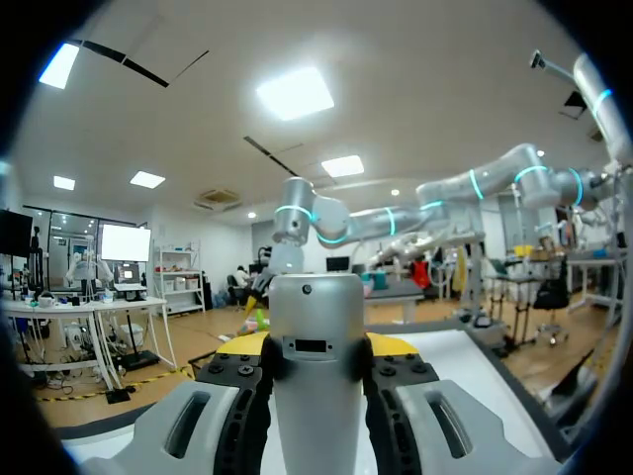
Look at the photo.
Is it the case that the probe @ column 318, row 367 is closer to the camera than the point at column 449, row 320? Answer yes or no. yes
Depth ordering question: the point at column 373, row 108 in front of the point at column 344, row 356 relative to the camera? Answer yes or no. no
how far away is the point at column 415, row 291 from the camera in this shot ~5.2 ft
Camera distance of the point at column 172, row 170? ~8.7 ft
Checking: how far is the point at column 405, row 282 from my camera right now? ~7.5 ft
